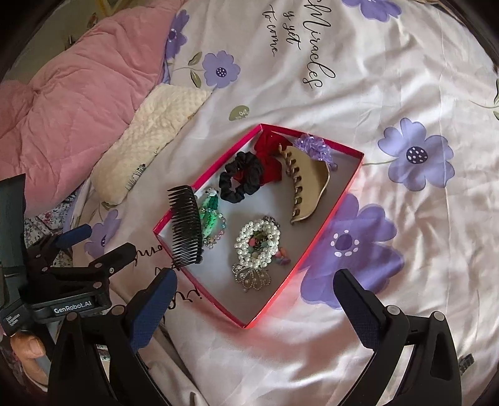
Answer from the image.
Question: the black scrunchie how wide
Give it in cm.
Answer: 8.3 centimeters

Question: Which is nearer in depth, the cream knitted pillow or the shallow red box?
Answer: The shallow red box

